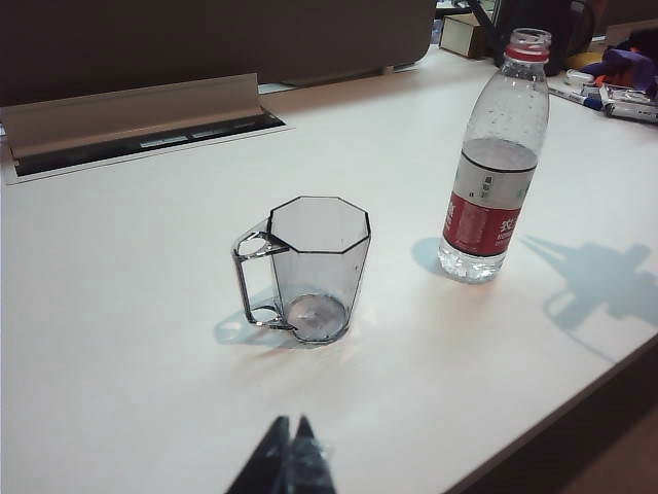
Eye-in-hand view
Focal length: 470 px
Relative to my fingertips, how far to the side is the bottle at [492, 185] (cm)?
14 cm right
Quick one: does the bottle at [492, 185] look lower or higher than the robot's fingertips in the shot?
higher
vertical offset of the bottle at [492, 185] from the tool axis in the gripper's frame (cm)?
7 cm down
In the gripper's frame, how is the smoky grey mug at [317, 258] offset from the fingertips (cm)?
1 cm left / 9 cm down / 22 cm forward
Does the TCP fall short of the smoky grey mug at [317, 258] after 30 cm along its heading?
no
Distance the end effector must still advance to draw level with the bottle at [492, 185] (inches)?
12 in
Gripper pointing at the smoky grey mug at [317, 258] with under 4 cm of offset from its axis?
no
